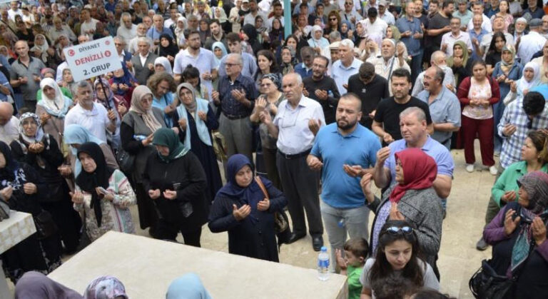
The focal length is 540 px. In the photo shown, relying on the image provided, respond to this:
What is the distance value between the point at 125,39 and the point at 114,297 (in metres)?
10.0

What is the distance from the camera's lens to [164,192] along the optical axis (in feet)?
16.3

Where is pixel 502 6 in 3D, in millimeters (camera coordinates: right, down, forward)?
(4571, -2853, 10820)

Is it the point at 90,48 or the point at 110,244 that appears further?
the point at 90,48

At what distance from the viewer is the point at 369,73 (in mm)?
6621

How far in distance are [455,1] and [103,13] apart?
9.48 metres

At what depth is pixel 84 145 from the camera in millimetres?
5012

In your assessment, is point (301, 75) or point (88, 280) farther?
point (301, 75)

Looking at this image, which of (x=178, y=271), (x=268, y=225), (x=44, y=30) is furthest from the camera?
(x=44, y=30)

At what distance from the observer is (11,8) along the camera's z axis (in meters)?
14.2

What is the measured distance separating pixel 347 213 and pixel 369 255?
75cm

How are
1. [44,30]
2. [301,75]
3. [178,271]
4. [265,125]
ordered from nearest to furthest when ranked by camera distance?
[178,271] → [265,125] → [301,75] → [44,30]

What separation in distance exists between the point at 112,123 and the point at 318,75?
2633 millimetres

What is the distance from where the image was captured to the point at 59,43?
11055 mm

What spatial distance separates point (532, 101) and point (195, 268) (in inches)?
154

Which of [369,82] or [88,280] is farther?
[369,82]

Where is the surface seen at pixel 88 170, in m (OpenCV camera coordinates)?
(-1.73, 0.20, 5.07)

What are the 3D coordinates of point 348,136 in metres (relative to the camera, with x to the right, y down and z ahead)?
(0.65, -0.11, 4.70)

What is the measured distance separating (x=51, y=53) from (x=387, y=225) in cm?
962

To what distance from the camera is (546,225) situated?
3623 mm

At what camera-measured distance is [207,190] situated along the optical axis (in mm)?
6680

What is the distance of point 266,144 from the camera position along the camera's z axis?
6230mm

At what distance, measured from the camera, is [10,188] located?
4895mm
